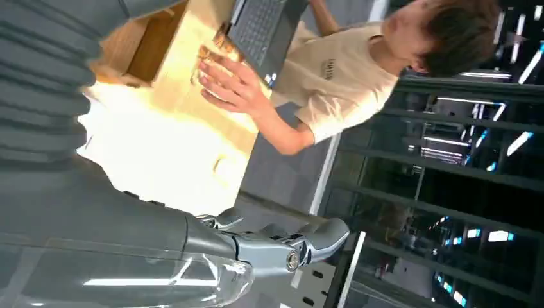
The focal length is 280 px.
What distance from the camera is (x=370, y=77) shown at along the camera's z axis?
81.8cm

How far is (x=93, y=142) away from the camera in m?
0.420

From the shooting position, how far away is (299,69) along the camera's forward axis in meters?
0.931

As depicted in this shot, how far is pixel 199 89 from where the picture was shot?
600mm

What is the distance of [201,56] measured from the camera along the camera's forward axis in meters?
0.576

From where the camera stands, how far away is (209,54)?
591mm

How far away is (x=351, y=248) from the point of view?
1136 mm
